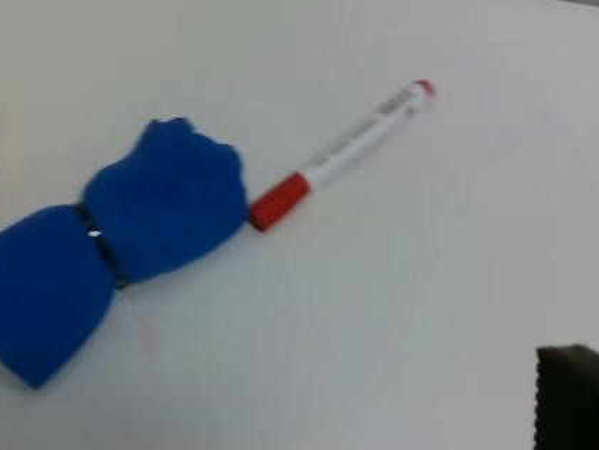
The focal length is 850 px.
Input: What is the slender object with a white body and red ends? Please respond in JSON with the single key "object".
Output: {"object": "marker"}
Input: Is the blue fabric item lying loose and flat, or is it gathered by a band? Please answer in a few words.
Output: Gathered by a band
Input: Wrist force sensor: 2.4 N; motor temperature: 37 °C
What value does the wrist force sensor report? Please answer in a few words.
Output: 2.4 N
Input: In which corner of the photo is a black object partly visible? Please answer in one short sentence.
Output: A black object is partly visible in the lower right corner.
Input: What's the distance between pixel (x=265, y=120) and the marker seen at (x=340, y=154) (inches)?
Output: 1.9 inches
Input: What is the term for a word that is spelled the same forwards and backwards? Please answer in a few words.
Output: A palindrome
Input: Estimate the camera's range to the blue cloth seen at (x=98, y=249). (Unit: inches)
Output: 14.9 inches
